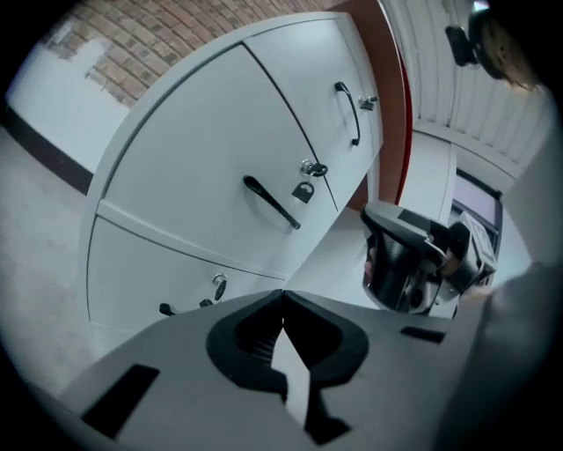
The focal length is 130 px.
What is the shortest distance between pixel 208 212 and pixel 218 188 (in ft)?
0.082

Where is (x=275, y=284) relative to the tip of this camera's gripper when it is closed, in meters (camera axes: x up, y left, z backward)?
(-0.067, 0.017, -0.146)

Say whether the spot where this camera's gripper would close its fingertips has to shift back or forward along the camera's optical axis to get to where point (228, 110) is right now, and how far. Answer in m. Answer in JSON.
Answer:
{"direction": "back", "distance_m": 0.024}

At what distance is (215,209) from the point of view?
0.398 ft

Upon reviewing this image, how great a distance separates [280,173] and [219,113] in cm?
8.7

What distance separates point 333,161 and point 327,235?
653mm

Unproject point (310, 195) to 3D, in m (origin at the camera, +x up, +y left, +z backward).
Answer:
(0.033, -0.035, -0.147)

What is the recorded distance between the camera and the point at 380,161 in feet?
1.177

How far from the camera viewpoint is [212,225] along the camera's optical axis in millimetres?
126

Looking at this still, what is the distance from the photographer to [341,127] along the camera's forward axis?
172 millimetres

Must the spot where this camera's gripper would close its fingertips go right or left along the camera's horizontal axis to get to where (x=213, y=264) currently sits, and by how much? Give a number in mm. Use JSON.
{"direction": "left", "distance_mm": 88}

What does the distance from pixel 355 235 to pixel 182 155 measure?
0.807 meters

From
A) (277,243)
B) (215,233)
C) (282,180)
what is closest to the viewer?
(215,233)

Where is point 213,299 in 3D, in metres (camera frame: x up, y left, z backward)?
(-0.111, 0.100, -0.171)

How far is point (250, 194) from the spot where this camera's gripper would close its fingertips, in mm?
98

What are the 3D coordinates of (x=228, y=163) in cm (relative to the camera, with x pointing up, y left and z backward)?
(5.5, 4.7, -10.9)

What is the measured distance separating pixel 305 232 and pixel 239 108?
0.663ft

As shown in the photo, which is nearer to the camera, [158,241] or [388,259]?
[158,241]

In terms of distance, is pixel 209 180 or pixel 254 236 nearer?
pixel 209 180

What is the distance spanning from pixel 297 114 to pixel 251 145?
0.222 feet

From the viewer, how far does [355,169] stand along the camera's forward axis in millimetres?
253

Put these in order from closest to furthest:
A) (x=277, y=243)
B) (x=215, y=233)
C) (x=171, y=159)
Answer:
(x=171, y=159)
(x=215, y=233)
(x=277, y=243)

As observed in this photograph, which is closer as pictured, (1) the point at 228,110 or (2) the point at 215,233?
(1) the point at 228,110

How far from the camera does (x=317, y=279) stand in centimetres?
71.5

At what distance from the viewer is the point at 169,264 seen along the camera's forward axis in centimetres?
11.2

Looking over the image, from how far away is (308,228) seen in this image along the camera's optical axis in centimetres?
23.5

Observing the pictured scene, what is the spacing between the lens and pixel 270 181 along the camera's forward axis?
0.476ft
